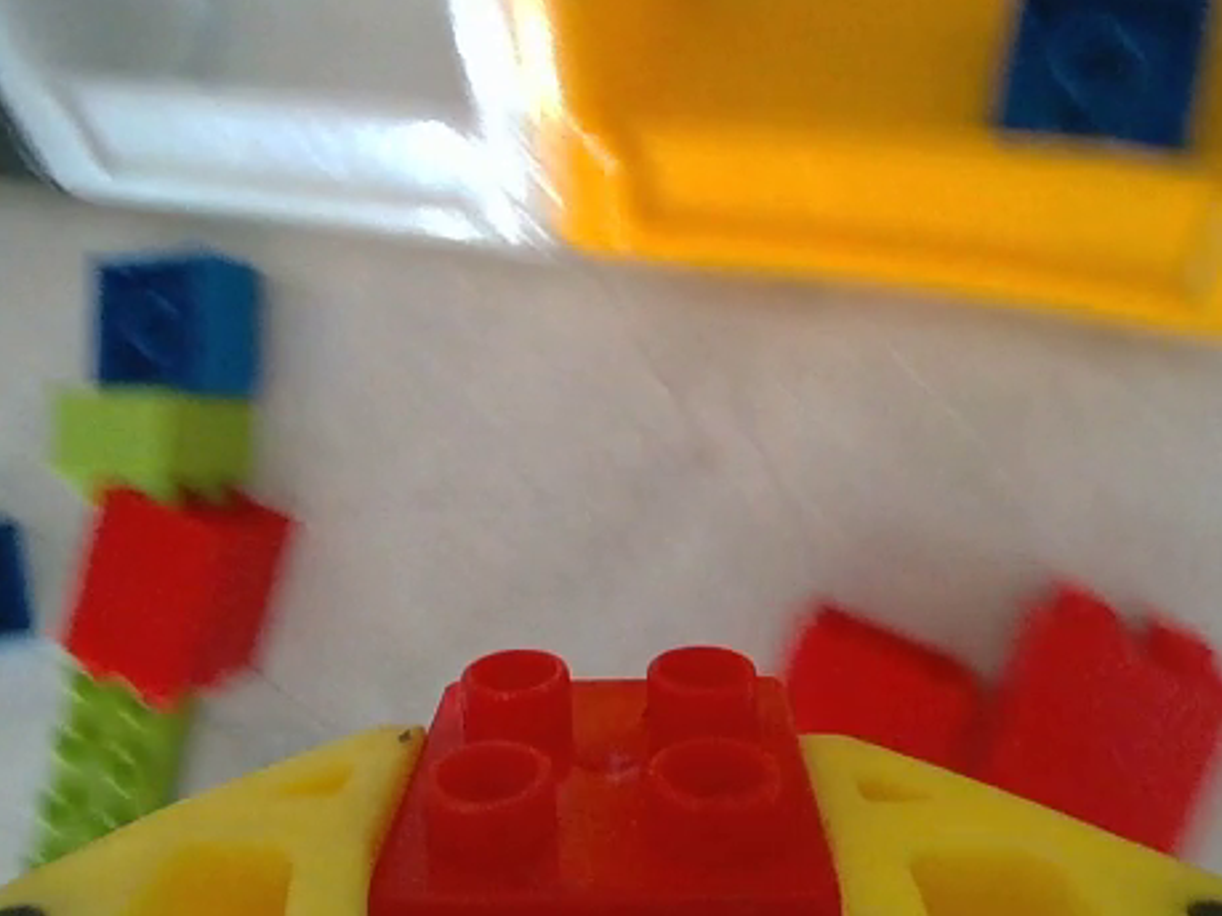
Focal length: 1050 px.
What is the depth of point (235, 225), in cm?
25.5
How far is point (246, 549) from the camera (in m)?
0.23
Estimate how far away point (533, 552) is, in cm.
22.7
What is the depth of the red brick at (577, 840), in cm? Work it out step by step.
Real size ≈ 2.9 cm
Edge pixels: (387, 840), (823, 840)
Apparent size = 823 - 387 = 436 px
Depth = focal length · real size / apparent size = 1050 · 2.9 / 436 = 7.0 cm
